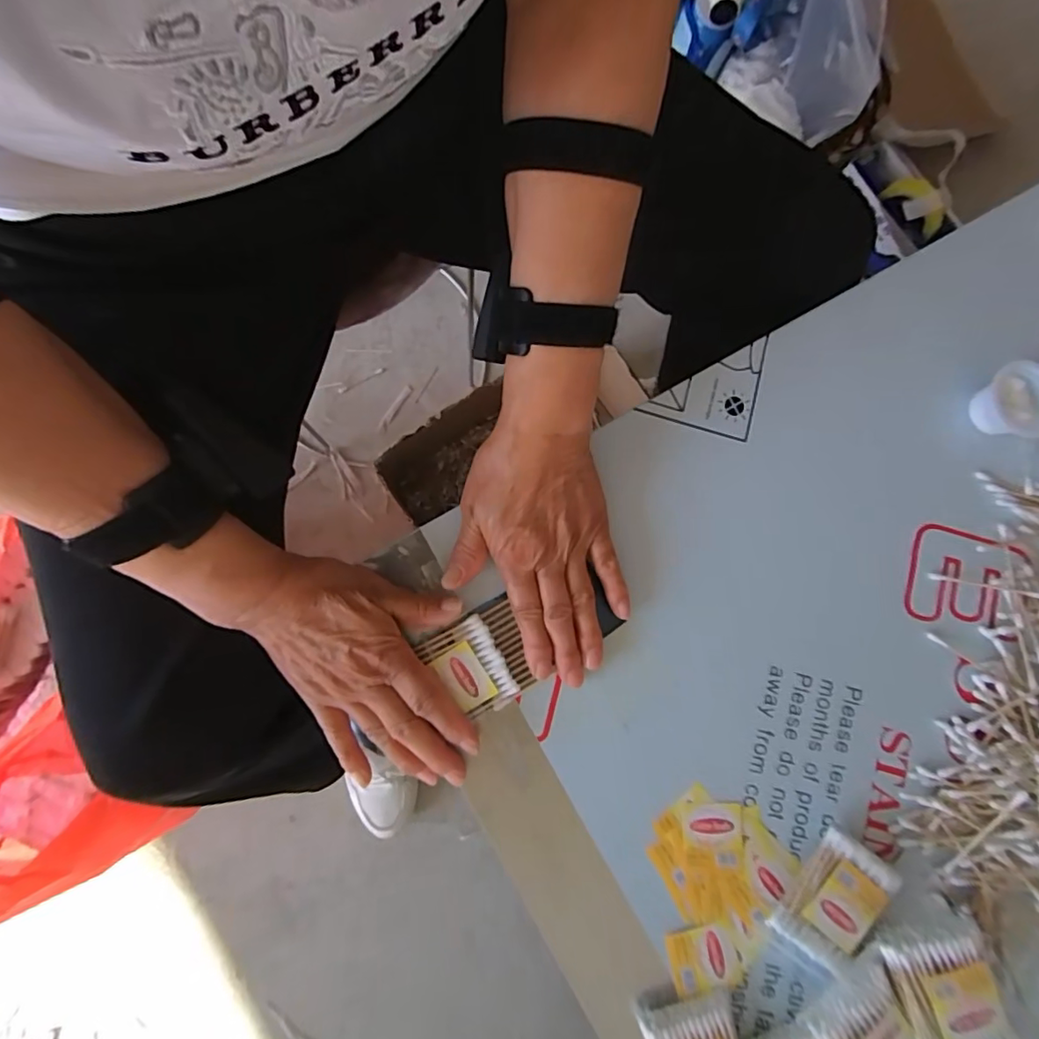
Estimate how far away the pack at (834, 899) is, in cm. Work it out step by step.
Edges: (870, 851), (816, 932)
True size ≈ 6.2 cm
Size in the image = √((870 - 816)² + (932 - 851)²) = 97 px
Focal length ≈ 540 px
Depth = focal length · true size / size in the image = 540 · 6.2 / 97 = 34.5 cm
